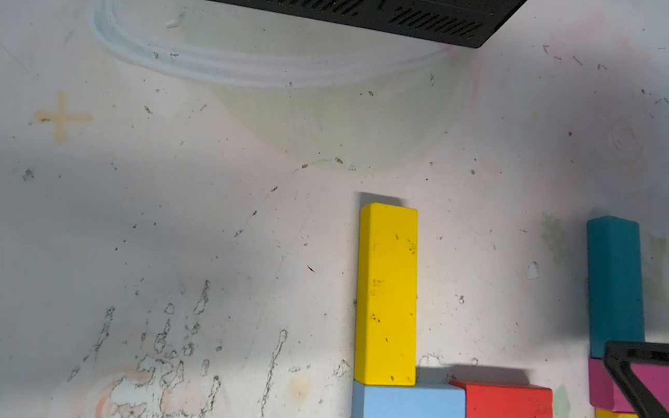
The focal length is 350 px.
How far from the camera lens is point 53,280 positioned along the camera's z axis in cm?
14.9

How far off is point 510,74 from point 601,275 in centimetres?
14.3

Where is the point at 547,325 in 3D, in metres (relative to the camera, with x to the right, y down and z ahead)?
(0.139, 0.073, 0.233)

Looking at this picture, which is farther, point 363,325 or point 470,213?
point 470,213

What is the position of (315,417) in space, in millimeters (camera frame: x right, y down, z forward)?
(-10, 102, 173)

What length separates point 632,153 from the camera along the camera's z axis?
29.2cm

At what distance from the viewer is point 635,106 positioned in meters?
0.304

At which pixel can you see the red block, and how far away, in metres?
[506, 412], 0.193 metres

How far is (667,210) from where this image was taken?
0.293 m

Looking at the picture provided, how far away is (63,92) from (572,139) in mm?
323

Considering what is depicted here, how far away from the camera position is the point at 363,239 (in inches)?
7.67

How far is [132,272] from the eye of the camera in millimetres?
160

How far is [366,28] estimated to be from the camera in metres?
0.231

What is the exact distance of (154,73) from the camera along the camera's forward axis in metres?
0.184

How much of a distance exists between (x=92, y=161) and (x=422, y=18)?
7.88 inches

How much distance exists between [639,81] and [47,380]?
0.442 meters

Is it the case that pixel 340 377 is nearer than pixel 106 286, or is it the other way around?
pixel 106 286

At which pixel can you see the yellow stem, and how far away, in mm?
(387, 297), 185 mm

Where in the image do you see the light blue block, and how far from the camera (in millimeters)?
(407, 416), 174 millimeters

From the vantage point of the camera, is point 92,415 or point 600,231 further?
point 600,231
